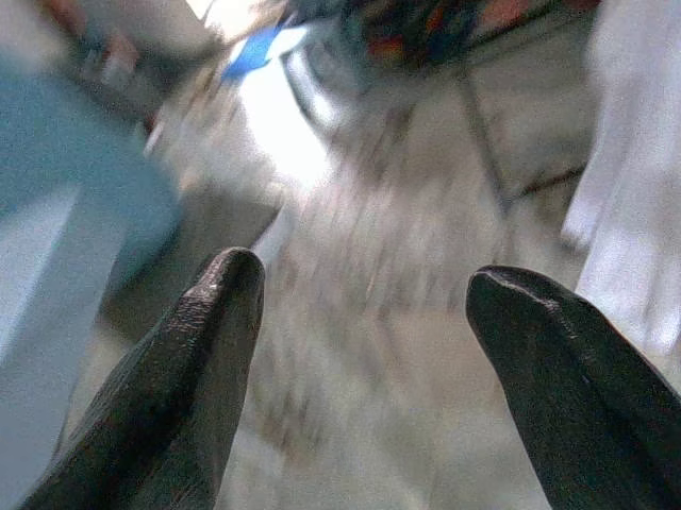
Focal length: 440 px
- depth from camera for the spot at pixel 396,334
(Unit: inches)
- about 38.6 inches
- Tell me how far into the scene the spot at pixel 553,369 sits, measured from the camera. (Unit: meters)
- about 0.070 meters
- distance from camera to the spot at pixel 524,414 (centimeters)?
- about 8.1 centimeters
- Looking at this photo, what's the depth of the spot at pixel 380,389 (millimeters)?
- about 920 millimeters
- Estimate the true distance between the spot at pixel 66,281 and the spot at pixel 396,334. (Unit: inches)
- about 30.7 inches
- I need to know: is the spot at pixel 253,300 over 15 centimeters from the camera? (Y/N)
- N
